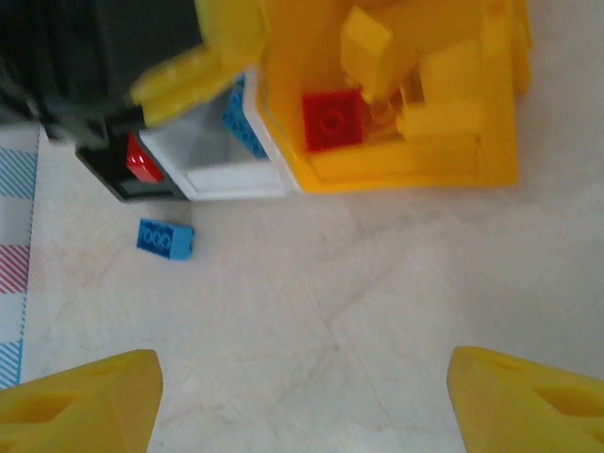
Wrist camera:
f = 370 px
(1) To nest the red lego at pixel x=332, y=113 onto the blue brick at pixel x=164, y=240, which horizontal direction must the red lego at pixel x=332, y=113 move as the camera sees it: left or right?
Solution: left
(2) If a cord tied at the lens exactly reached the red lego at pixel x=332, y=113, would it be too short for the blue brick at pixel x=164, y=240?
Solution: yes
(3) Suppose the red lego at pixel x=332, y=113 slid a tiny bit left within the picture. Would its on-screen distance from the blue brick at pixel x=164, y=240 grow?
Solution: no
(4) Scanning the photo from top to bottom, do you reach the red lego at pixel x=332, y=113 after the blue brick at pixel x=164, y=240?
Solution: no
